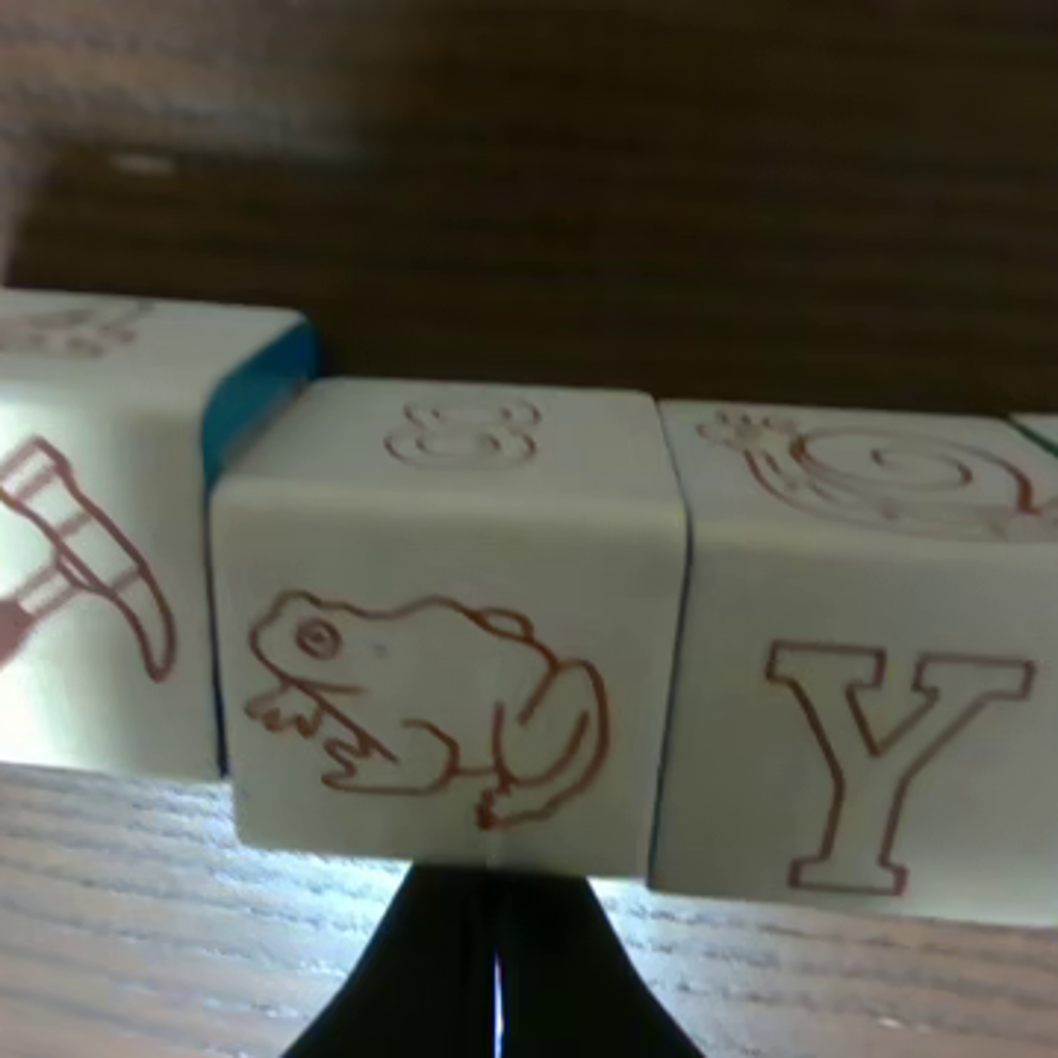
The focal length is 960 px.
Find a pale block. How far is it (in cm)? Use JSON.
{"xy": [935, 605], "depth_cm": 5.8}
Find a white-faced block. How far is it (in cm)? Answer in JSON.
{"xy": [449, 540], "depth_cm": 6.0}
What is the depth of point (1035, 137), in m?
0.07
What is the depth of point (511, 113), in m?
0.08
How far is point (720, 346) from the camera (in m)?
0.08
